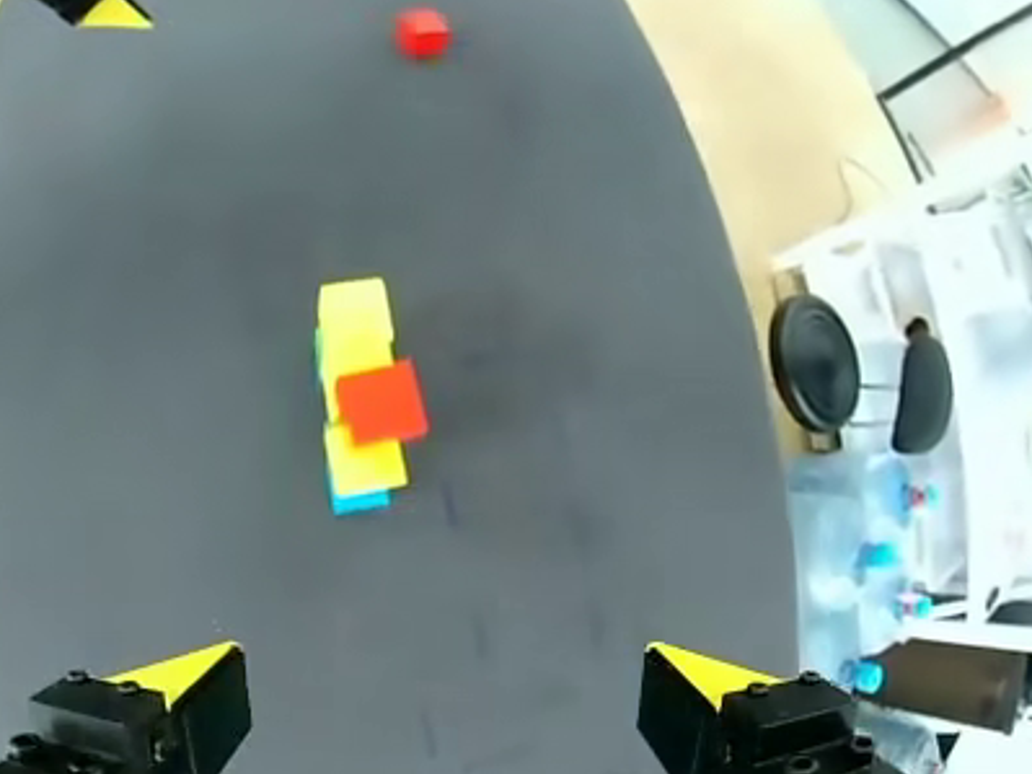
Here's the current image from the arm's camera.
Prompt: Width across the small red cube seen at <381, 407>, please. Answer in a sentence.
Response: The breadth of the small red cube seen at <381, 407> is about 3.2 cm.

Prompt: How far from the camera would you say the small red cube seen at <381, 407> is? Answer in a sentence.
Response: In this image, the depth of the small red cube seen at <381, 407> is roughly 21.0 cm.

Prompt: What is the depth value of the yellow cube seen at <376, 467>? Answer in a sentence.
Response: Along the camera's viewing axis, the yellow cube seen at <376, 467> is 23.8 cm out.

